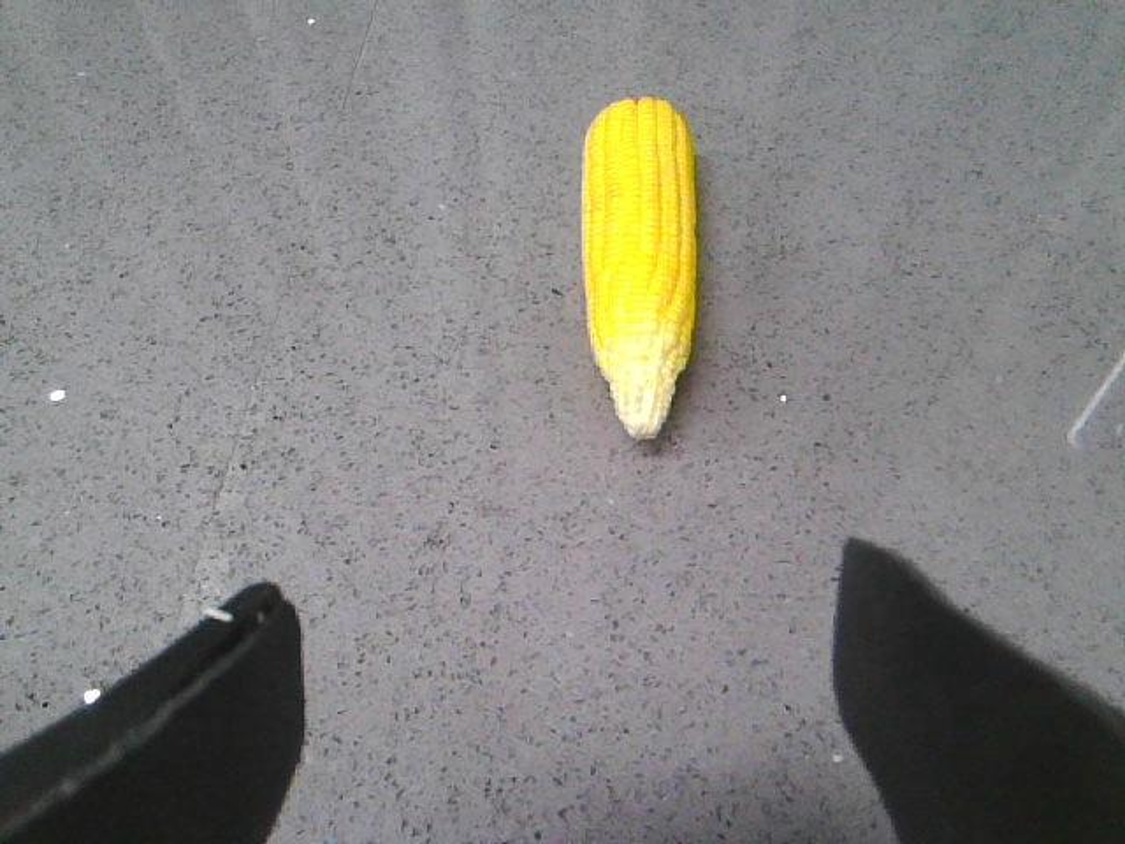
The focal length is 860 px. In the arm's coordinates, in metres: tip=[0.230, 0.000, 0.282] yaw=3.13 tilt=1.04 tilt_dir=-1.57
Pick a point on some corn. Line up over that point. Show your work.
Corn: pixel (640, 247)
Spot straight below the gripper: below the picture
Error right in the picture ≈ 0.026 m
Error up in the picture ≈ 0.216 m
Picture right, in the arm's axes = (cos(yaw), sin(yaw)) = (cos(3.13), sin(3.13)) = (-1.000, 0.012)
Picture up, in the arm's axes = (-sin(yaw), cos(yaw)) = (-0.012, -1.000)
Move = error right * picture right + error up * picture up = 0.026 * (-1.000, 0.012) + 0.216 * (-0.012, -1.000) = (-0.029, -0.216) m
New position = tip + move = (0.230, 0.000) + (-0.029, -0.216) = (0.201, -0.216) m
Distance to move = sqrt((-0.029)^2 + (-0.216)^2) = 0.218 m
Lined up to begin with (within 0.02 m)? 0.218 >= 0.02, so no
